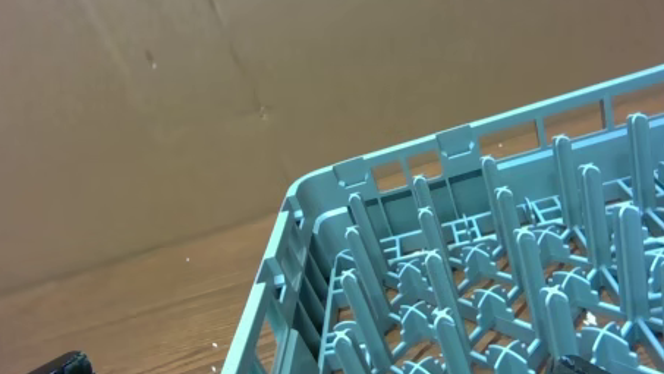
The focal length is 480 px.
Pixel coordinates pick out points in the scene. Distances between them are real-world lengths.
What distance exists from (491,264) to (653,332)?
11.3 centimetres

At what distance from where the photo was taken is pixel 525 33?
21.43 inches

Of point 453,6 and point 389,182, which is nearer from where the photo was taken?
point 389,182

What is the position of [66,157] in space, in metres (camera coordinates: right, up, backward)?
(-0.363, 0.040, -0.640)

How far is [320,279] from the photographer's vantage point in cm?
39.5

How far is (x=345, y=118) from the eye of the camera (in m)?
0.597

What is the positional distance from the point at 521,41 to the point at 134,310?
1.781 feet

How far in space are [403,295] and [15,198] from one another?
23.68 inches

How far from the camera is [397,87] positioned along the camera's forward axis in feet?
1.894

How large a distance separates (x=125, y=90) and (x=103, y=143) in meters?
0.084

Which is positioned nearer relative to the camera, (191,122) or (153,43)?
(153,43)

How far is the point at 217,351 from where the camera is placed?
1.379ft

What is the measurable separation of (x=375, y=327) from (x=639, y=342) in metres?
0.155

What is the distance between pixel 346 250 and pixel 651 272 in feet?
0.757

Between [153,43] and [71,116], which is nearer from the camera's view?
[153,43]

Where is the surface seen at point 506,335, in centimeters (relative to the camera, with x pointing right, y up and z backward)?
(11.7, -9.9, -31.7)

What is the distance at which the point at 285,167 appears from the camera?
0.630m

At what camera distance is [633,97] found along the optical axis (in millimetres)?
570

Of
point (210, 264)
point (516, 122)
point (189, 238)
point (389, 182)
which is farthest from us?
point (189, 238)

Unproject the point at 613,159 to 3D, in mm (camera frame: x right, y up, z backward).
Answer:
(232, 23, -397)

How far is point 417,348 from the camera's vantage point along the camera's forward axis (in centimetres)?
32.8

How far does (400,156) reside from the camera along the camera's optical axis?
1.366 feet

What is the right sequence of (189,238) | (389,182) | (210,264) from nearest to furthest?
(389,182) < (210,264) < (189,238)
